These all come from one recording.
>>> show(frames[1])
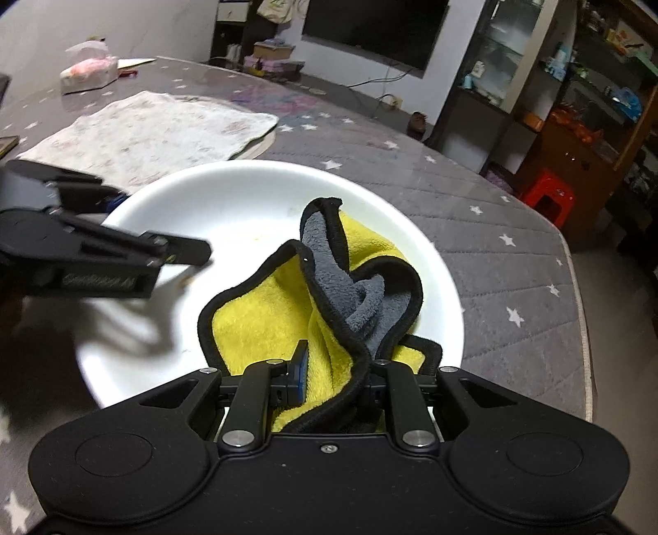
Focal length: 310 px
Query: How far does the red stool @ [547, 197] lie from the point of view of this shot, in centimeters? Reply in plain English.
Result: Seen from the camera, the red stool @ [547, 197] lies at a depth of 160.5 centimeters.
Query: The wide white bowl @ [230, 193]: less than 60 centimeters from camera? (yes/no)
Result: yes
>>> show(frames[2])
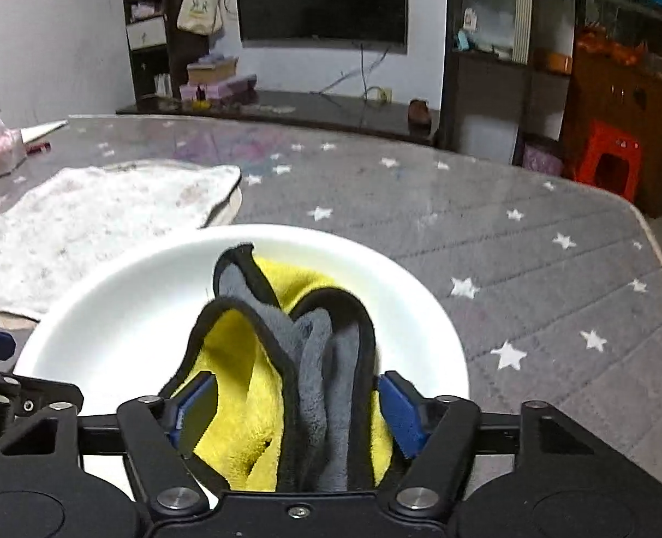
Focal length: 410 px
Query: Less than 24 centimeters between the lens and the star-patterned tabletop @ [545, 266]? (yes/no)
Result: no
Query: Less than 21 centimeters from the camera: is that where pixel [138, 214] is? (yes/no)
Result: no
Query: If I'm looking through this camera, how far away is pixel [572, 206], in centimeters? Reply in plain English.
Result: In this image, the depth of pixel [572, 206] is roughly 41.5 centimeters.
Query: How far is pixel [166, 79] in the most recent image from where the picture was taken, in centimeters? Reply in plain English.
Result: Measured from the camera, pixel [166, 79] in the most recent image is 234.5 centimeters away.
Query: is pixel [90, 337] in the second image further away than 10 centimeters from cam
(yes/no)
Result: yes
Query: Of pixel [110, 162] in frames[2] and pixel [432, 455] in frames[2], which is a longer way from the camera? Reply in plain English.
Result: Of the two, pixel [110, 162] in frames[2] and pixel [432, 455] in frames[2], the farther is pixel [110, 162] in frames[2].
